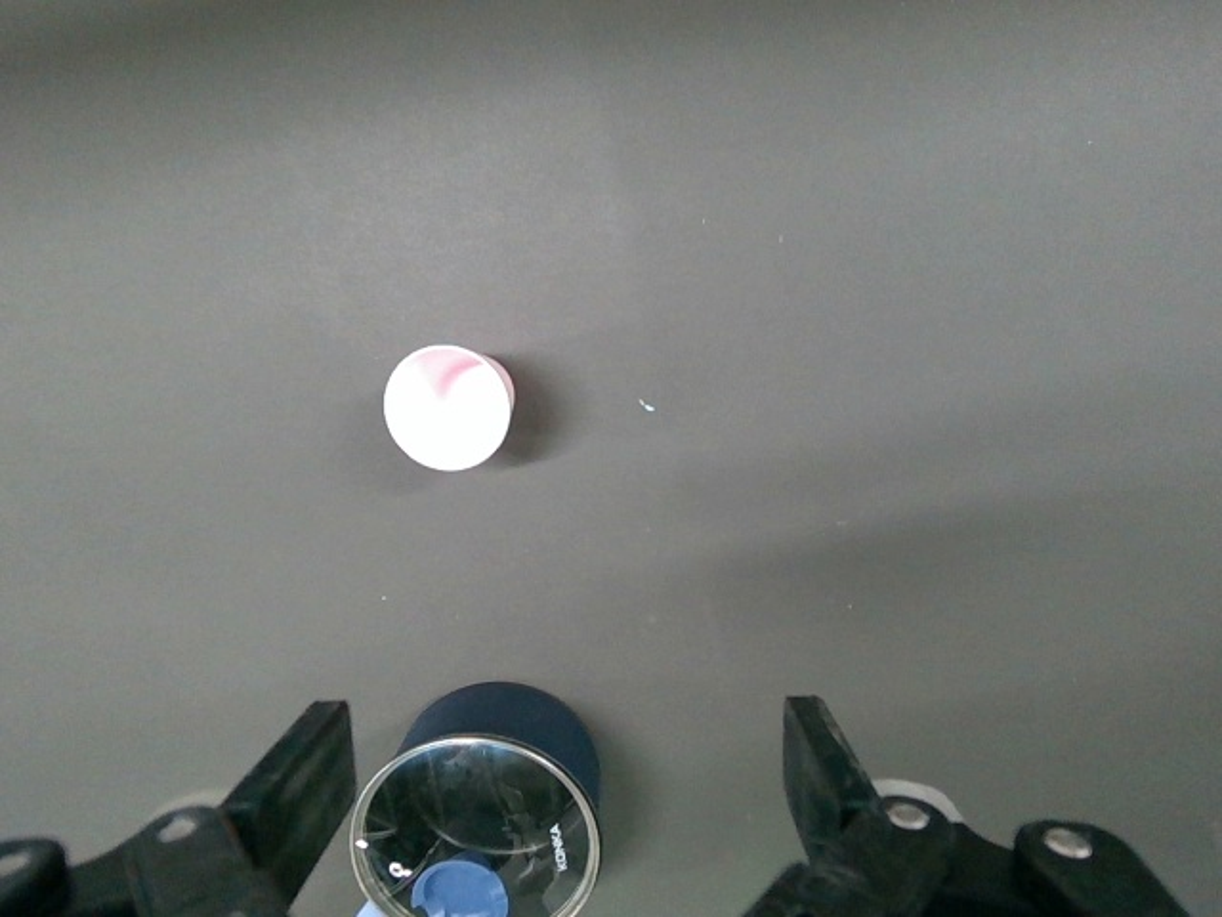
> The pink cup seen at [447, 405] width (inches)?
3.1
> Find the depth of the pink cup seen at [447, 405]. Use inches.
18.5
